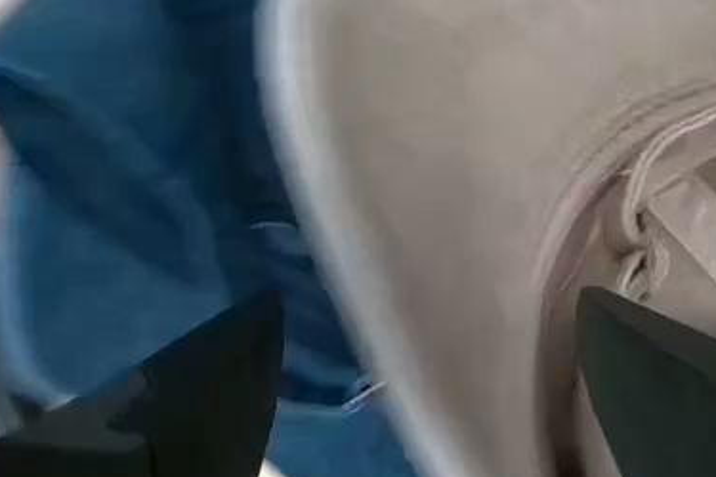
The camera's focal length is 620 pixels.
<question>Distance and direction, both horizontal and vertical, from the gripper's aim to the hat at x=527, y=8? I need it in meters. A rough figure will do. Leave out the unit. Positive means left and up.</question>
<answer>-0.02, 0.05</answer>
<question>tcp to the cloth at x=146, y=231 along the approach axis, how far
I need it in meters. A rough figure will do. Leave out the unit.</question>
<answer>0.05</answer>
<question>Is the gripper's aim off the cloth at x=146, y=231 by no more than 0.05 m? (yes/no)</question>
<answer>no</answer>
<question>How far ahead of the fingertips is the hat at x=527, y=8, measured along the gripper's pointing direction? I need it in meters. A rough figure will do. Leave out the unit.</question>
<answer>0.04</answer>
